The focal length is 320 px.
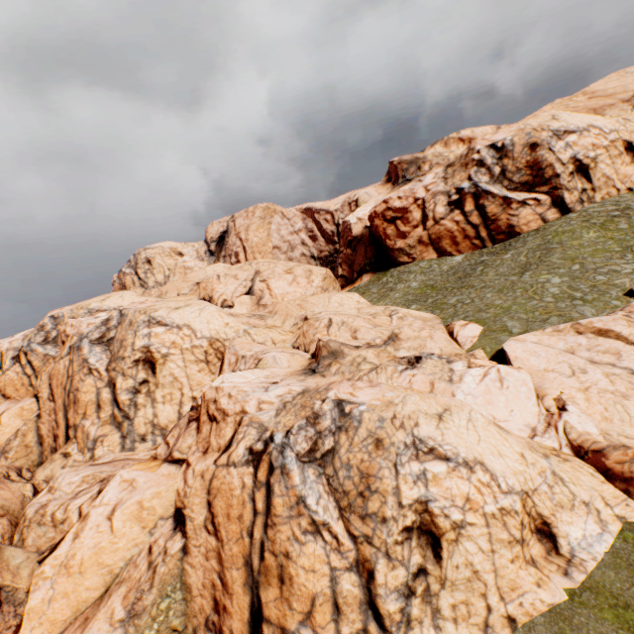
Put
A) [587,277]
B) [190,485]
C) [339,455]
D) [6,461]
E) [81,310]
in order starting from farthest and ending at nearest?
[81,310] > [6,461] > [587,277] > [190,485] > [339,455]

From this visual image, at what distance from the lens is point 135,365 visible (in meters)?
28.0

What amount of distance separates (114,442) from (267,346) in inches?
597

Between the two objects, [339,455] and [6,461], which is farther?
[6,461]

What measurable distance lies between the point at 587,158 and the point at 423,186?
19.6 metres

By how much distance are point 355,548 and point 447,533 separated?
300 centimetres

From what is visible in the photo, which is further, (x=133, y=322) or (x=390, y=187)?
(x=390, y=187)

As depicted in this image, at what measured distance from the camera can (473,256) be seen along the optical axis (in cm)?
4297

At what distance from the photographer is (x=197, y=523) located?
44.6 ft

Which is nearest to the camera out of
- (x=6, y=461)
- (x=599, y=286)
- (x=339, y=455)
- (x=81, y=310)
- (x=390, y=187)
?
(x=339, y=455)

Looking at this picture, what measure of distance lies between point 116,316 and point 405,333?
28.5 meters

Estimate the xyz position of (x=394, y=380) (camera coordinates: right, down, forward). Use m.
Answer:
(4.25, 3.50, 17.34)

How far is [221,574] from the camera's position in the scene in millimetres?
12477

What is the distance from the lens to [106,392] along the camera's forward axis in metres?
27.8

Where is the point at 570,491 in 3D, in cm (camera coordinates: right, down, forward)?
(947, 654, 1186)

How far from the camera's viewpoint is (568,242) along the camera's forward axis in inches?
1307

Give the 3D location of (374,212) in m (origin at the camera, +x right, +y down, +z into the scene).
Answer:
(9.48, -17.10, 51.88)

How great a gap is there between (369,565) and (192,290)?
4768cm

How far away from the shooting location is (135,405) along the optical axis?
2744cm

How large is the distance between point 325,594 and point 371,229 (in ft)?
176

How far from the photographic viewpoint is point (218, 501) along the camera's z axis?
1329cm

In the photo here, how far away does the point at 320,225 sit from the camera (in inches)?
2948

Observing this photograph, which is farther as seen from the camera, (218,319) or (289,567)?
(218,319)
